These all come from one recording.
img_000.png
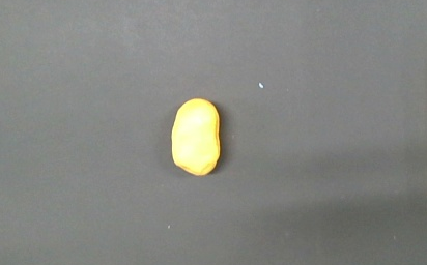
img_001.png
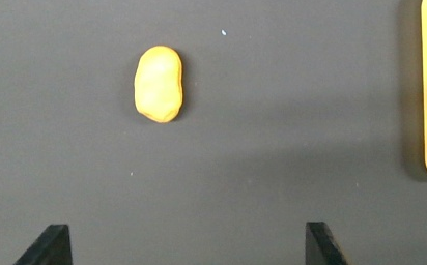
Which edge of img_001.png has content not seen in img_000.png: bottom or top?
Bottom
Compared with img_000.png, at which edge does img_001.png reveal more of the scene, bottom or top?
Bottom
